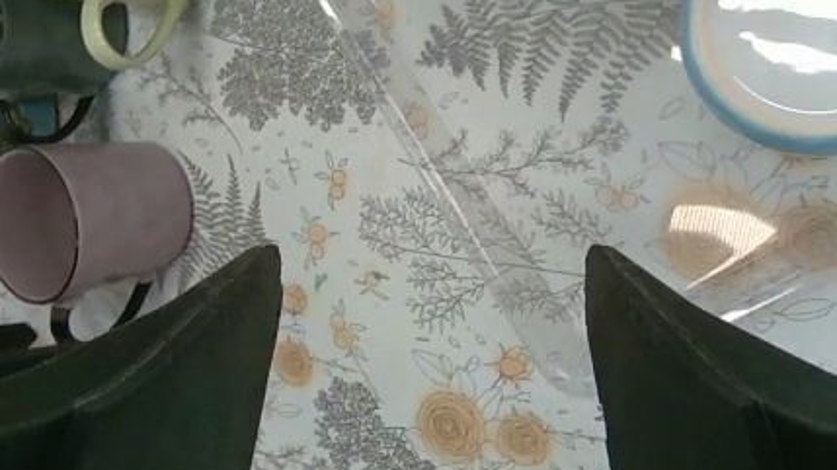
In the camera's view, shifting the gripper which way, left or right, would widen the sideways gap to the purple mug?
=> right
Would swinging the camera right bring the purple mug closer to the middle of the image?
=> no
